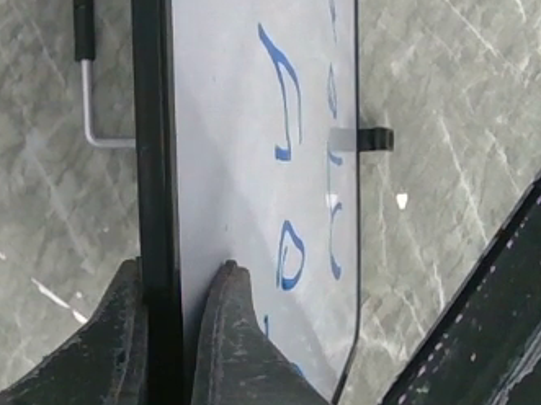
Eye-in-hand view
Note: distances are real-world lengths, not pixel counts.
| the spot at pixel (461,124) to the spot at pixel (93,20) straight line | 23.9 cm |
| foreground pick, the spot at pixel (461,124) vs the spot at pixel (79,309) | The spot at pixel (79,309) |
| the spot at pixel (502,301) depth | 48.0 cm |
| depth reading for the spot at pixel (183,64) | 11.9 cm |
